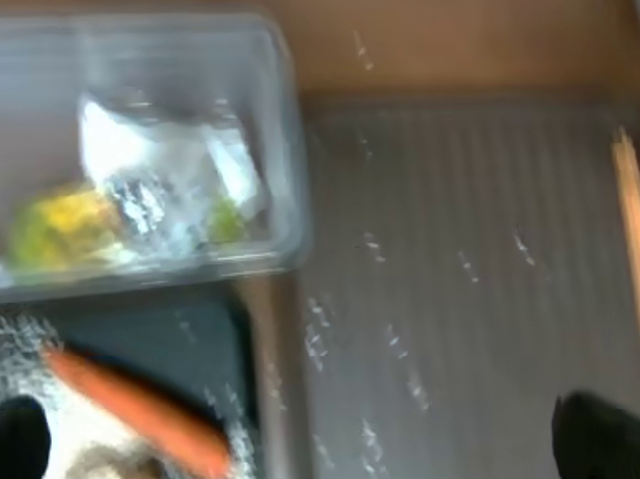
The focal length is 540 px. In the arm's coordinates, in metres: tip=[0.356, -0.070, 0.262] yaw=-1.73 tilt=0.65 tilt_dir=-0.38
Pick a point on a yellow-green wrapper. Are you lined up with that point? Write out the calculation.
Yellow-green wrapper: at (57, 230)
Going straight down, the gripper lands at: (233, 351)
Error right in the picture: about -0.109 m
Error up in the picture: about 0.072 m
Picture right, in the arm's axes = (cos(yaw), sin(yaw)) = (cos(-1.73), sin(-1.73)) = (-0.159, -0.987)
Picture up, in the arm's axes = (-sin(yaw), cos(yaw)) = (0.987, -0.159)
Move = error right * picture right + error up * picture up = -0.109 * (-0.159, -0.987) + 0.072 * (0.987, -0.159) = (0.088, 0.096) m
New position = tip + move = (0.356, -0.070) + (0.088, 0.096) = (0.444, 0.026) m
Distance to move = sqrt(0.088^2 + 0.096^2) = 0.130 m
Lined up (within 0.02 m)? 0.130 >= 0.02, so no
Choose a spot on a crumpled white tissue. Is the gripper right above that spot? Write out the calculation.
Crumpled white tissue: at (165, 155)
Going straight down, the gripper lands at: (233, 351)
Error right in the picture: about -0.048 m
Error up in the picture: about 0.125 m
Picture right, in the arm's axes = (cos(yaw), sin(yaw)) = (cos(-1.73), sin(-1.73)) = (-0.159, -0.987)
Picture up, in the arm's axes = (-sin(yaw), cos(yaw)) = (0.987, -0.159)
Move = error right * picture right + error up * picture up = -0.048 * (-0.159, -0.987) + 0.125 * (0.987, -0.159) = (0.131, 0.028) m
New position = tip + move = (0.356, -0.070) + (0.131, 0.028) = (0.487, -0.042) m
Distance to move = sqrt(0.131^2 + 0.028^2) = 0.134 m
Lined up (within 0.02 m)? 0.134 >= 0.02, so no
